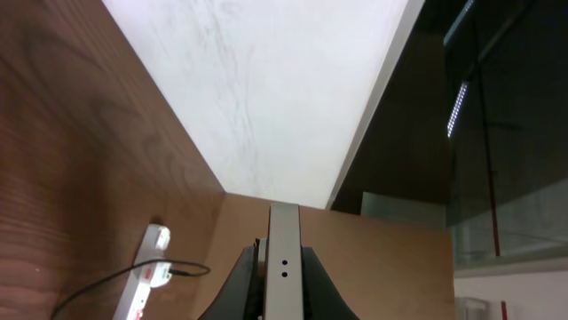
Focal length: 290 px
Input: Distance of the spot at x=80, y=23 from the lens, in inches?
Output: 12.9
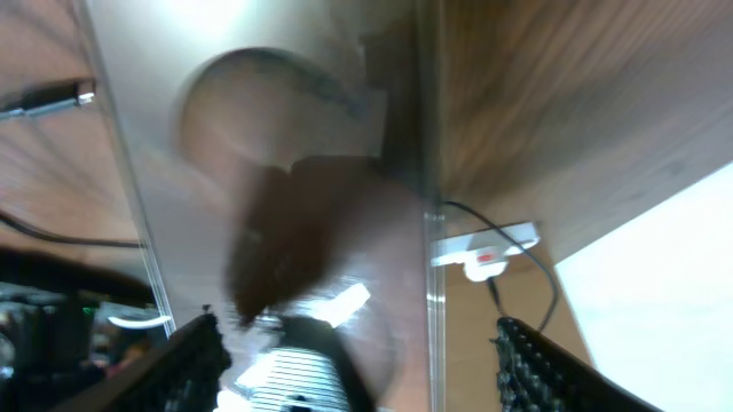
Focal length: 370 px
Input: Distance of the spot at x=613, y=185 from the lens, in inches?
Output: 17.1
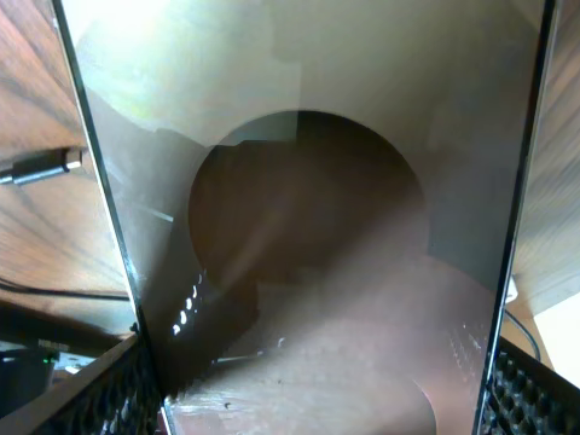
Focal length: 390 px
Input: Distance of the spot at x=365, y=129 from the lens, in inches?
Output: 2.6
